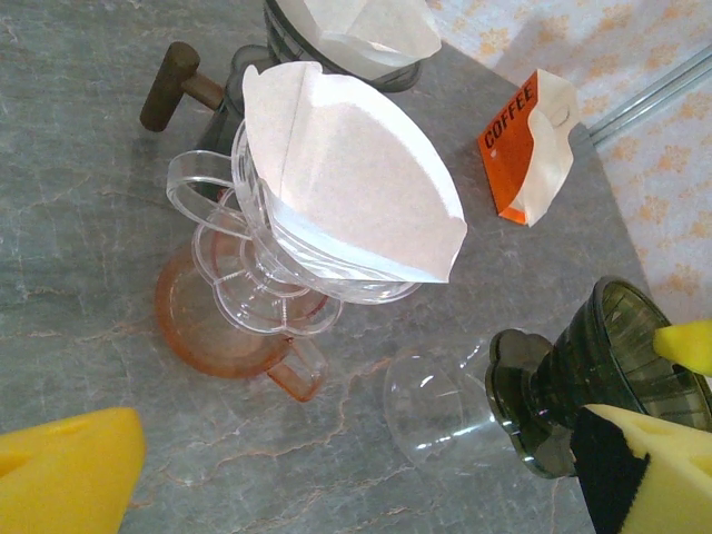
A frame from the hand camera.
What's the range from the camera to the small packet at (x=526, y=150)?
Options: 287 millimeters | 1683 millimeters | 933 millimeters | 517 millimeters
517 millimeters
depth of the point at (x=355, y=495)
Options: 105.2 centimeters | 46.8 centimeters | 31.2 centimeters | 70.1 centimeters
31.2 centimeters
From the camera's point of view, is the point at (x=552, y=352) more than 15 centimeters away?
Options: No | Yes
Yes
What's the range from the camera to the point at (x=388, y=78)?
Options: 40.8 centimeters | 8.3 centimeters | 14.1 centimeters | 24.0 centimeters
24.0 centimeters
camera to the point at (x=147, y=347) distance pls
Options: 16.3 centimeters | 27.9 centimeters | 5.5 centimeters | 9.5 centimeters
27.9 centimeters
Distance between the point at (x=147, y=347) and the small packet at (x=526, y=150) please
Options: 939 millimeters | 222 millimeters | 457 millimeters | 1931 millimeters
457 millimeters
